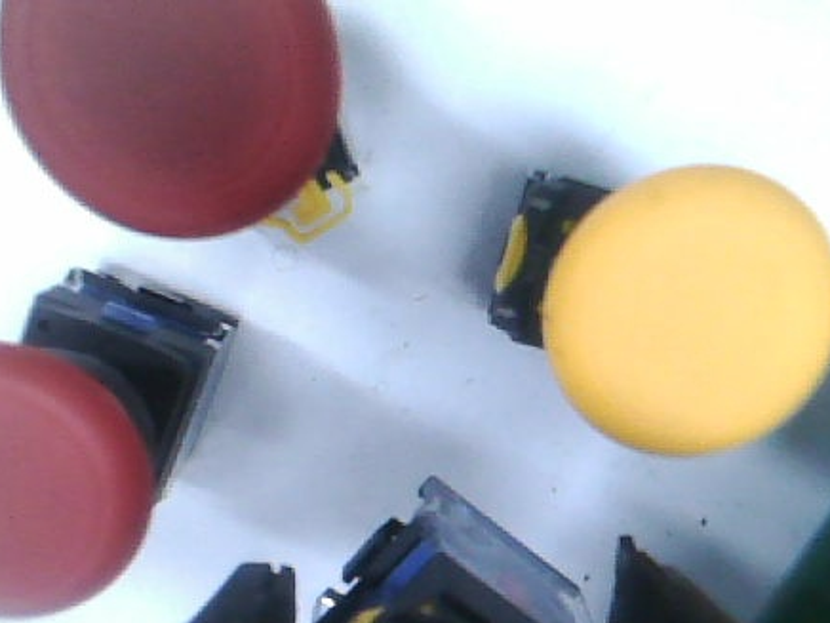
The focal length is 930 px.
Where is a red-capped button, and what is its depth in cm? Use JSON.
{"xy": [181, 115], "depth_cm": 11.0}
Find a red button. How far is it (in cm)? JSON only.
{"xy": [0, 481], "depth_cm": 11.9}
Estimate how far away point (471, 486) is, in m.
0.20
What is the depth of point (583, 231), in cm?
11.9
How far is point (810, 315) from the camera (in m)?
0.12
